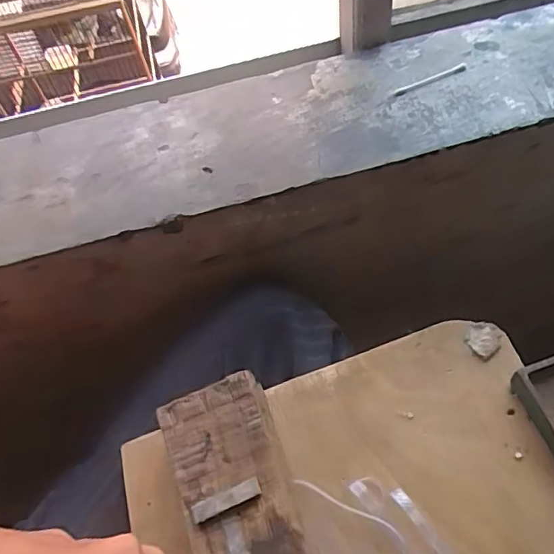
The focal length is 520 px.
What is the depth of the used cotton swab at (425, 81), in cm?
47.9
